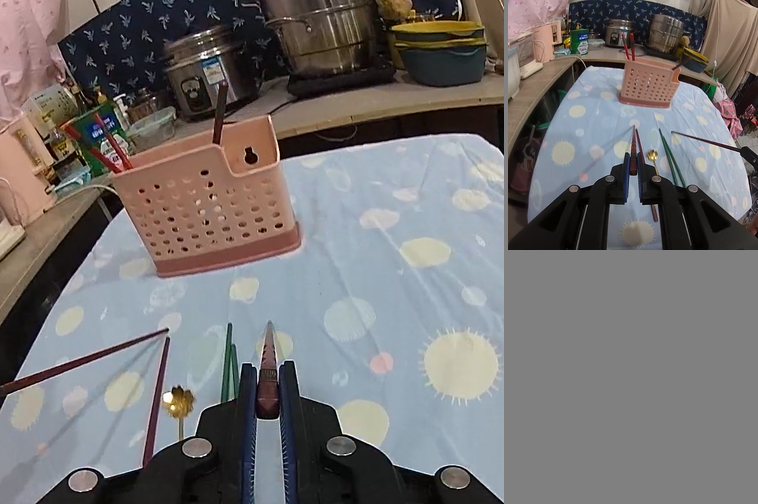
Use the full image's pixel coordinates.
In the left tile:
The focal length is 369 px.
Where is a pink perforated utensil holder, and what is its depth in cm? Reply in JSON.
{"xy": [216, 204], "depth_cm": 38.3}
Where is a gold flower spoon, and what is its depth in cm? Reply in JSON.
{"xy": [177, 404], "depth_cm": 29.4}
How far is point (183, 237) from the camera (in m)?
0.41
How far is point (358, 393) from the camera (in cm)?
26.3
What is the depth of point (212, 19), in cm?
100.2
